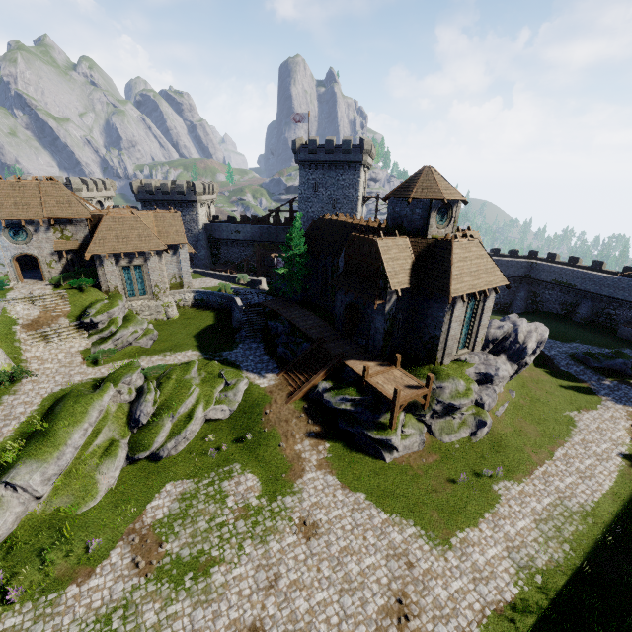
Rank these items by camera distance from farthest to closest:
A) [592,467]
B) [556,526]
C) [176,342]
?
[176,342] → [592,467] → [556,526]

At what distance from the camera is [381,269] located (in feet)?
74.1

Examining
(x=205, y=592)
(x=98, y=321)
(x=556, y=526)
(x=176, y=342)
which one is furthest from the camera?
(x=176, y=342)

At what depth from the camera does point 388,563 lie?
1507 centimetres

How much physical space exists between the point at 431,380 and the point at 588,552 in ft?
36.0

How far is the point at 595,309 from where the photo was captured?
144 feet

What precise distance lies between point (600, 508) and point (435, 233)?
19.9 m

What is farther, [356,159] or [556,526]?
[356,159]

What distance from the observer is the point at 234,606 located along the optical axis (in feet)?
43.9

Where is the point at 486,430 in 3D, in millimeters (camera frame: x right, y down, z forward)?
(12011, 8042, 22281)

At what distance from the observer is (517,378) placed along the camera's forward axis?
94.9 feet

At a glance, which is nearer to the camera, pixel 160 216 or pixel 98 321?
pixel 98 321

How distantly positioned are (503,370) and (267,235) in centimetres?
4338

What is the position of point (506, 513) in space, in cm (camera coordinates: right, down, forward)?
(1061, 1100, 1764)

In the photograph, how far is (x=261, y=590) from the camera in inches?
549

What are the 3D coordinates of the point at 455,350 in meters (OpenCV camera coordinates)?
(10.92, 2.66, 24.69)

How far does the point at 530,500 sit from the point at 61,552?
81.1ft

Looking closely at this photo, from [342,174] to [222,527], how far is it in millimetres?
46160

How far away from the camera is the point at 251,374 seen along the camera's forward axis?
2606 centimetres

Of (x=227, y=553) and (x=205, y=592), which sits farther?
(x=227, y=553)

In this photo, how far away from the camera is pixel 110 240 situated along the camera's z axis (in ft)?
101

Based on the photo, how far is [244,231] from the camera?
5631 centimetres

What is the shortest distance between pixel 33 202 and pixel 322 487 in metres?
35.2
